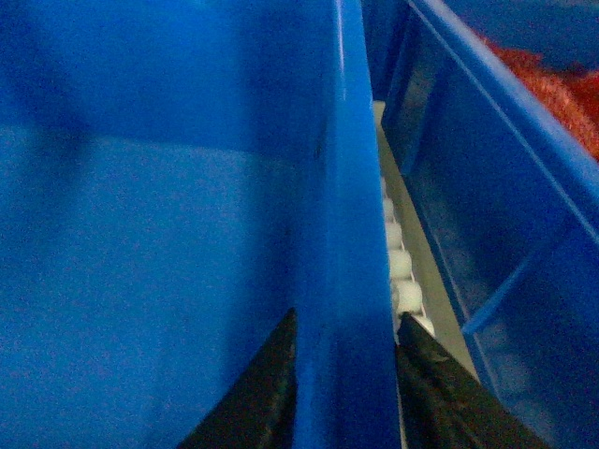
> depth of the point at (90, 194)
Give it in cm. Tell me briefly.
In camera coordinates, the point at (90, 194) has a depth of 29.0 cm.
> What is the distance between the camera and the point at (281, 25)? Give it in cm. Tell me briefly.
The point at (281, 25) lies at roughly 23.4 cm from the camera.
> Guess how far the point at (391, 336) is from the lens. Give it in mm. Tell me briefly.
Seen from the camera, the point at (391, 336) lies at a depth of 90 mm.
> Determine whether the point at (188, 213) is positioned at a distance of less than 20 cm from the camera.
no
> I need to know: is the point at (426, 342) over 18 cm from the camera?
no
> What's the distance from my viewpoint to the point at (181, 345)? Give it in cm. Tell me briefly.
From where the picture was taken, the point at (181, 345) is about 23.2 cm away.
